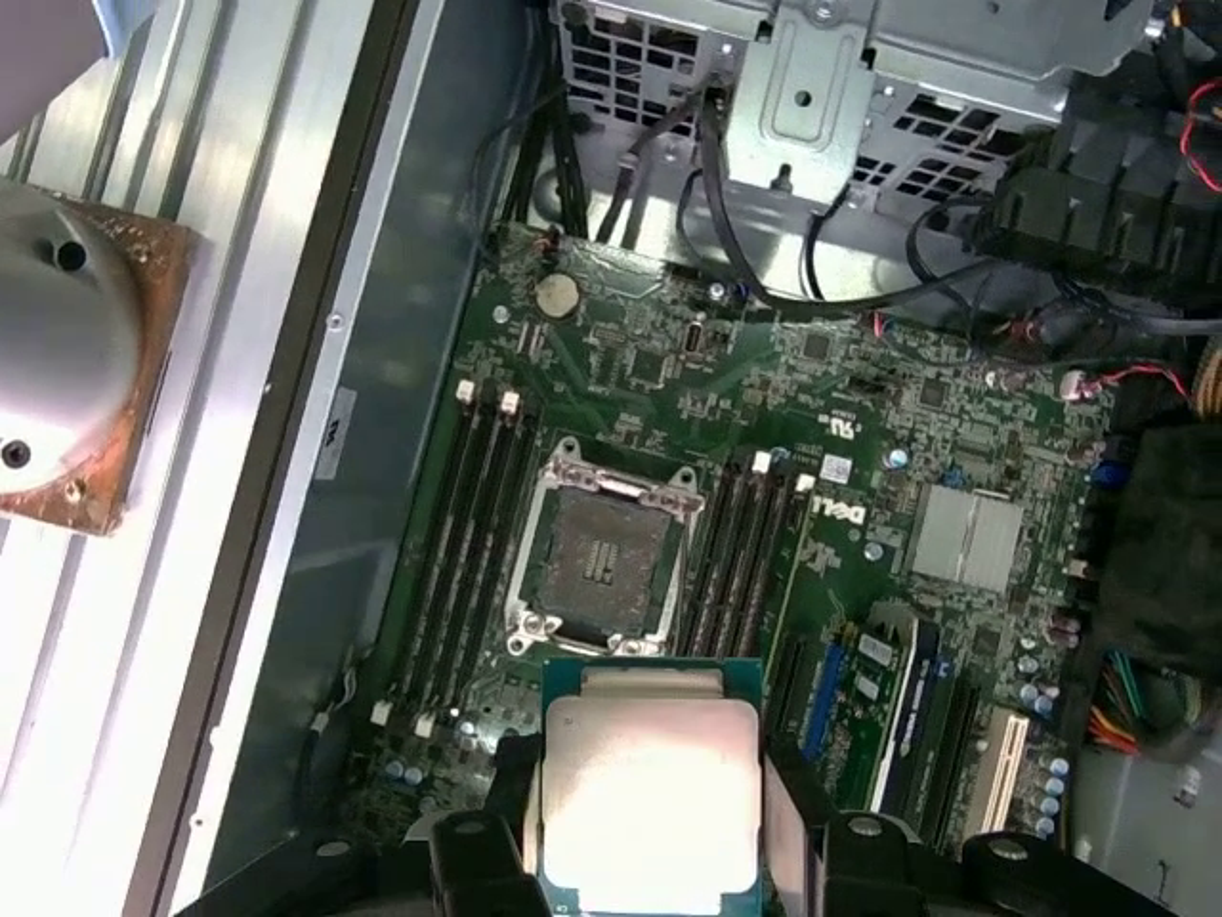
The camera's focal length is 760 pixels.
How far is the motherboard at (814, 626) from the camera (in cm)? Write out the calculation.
Actual size ≈ 30.8 cm
Edges: (410, 522), (1061, 691)
Size in the image = √((1061 - 410)² + (691 - 522)²) = 673 px
Distance from the camera = focal length × actual size / size in the image = 760 × 30.8 / 673 = 34.8 cm
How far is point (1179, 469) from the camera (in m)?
0.299
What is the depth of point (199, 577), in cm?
37.1
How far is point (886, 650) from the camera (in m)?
0.292
